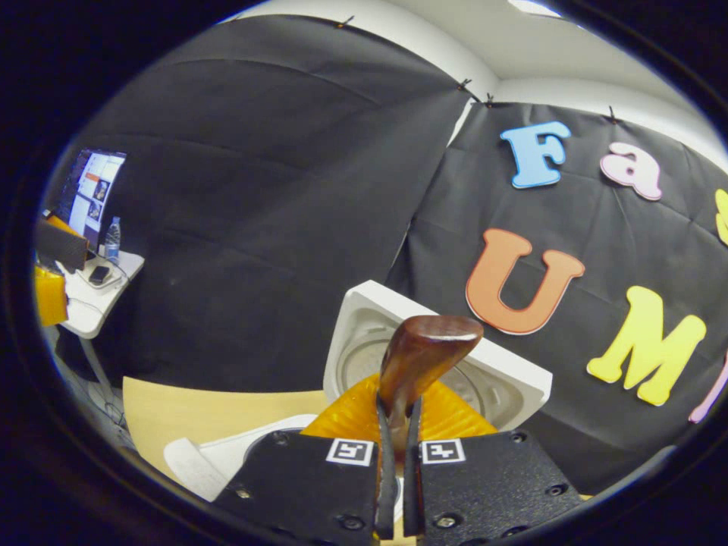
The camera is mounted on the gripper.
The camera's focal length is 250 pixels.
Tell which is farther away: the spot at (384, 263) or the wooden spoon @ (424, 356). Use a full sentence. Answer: Between the spot at (384, 263) and the wooden spoon @ (424, 356), the greater distance from the camera belongs to the spot at (384, 263).
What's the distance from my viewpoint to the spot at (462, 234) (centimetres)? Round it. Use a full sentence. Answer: In this image, the depth of the spot at (462, 234) is roughly 68 centimetres.
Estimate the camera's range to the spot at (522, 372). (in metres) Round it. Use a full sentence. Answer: The spot at (522, 372) appears at a camera distance of 0.14 metres.
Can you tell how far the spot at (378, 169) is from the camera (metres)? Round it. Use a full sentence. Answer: The estimated depth of the spot at (378, 169) from the camera is 0.81 metres.
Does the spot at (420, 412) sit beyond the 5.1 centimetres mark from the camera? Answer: Yep
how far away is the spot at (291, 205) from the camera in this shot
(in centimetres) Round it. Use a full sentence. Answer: In this image, the depth of the spot at (291, 205) is roughly 85 centimetres.
